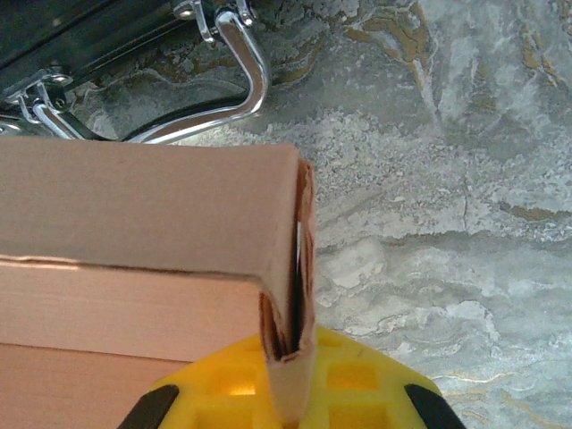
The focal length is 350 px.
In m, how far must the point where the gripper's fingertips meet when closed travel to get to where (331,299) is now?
0.05

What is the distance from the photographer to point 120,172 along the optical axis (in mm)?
66

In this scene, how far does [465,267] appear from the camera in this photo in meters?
0.12

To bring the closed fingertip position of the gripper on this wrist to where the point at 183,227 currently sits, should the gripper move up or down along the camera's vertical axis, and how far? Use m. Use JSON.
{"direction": "up", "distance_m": 0.033}

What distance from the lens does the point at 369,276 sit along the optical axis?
0.14 metres

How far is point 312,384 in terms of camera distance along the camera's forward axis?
0.209ft

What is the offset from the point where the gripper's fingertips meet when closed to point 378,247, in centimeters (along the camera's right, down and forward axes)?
(3.4, -2.3, 4.0)

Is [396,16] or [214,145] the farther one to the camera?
[214,145]

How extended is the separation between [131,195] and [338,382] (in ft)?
0.18

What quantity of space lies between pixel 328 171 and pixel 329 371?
82 mm

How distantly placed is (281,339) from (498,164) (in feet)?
0.32

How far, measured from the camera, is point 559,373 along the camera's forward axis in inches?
4.62

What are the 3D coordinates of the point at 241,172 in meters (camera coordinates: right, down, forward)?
(-0.008, -0.008, 0.064)

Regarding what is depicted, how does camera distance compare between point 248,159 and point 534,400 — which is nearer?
point 248,159

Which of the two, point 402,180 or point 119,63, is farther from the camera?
point 119,63

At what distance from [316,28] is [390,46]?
0.03 m

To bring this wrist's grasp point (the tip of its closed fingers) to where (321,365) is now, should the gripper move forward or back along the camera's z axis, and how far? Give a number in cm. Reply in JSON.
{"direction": "back", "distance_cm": 2.2}

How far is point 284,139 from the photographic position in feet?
0.46

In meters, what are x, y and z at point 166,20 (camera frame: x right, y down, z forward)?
(-0.043, -0.069, 0.123)

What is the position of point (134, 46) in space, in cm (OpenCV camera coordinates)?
(-6.1, -6.7, 13.8)

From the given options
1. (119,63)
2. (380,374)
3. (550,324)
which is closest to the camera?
(380,374)

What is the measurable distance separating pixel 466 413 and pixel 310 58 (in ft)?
0.48

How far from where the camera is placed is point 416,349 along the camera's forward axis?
0.439 ft

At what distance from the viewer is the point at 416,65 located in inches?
4.71

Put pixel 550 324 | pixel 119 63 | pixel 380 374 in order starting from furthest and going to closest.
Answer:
pixel 119 63, pixel 550 324, pixel 380 374

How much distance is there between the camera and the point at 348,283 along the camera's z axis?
0.460ft

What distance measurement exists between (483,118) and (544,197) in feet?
0.10
